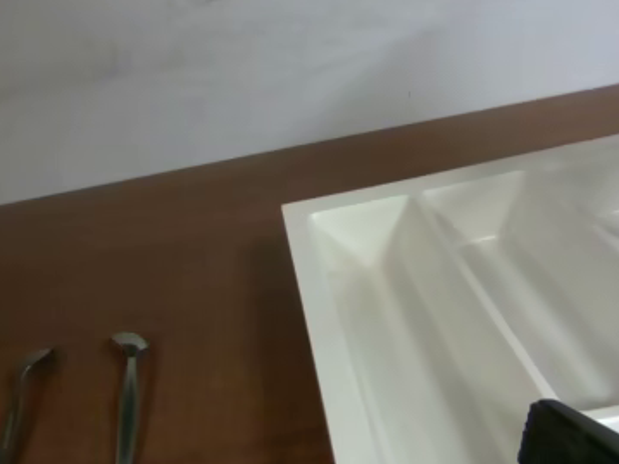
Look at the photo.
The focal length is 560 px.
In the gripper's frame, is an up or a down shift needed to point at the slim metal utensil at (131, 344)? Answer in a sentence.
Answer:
It's down in the gripper's frame.
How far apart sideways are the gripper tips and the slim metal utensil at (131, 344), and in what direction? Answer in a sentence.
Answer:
It's 3.6 in left.
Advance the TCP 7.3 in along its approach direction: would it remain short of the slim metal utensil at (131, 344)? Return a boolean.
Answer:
true
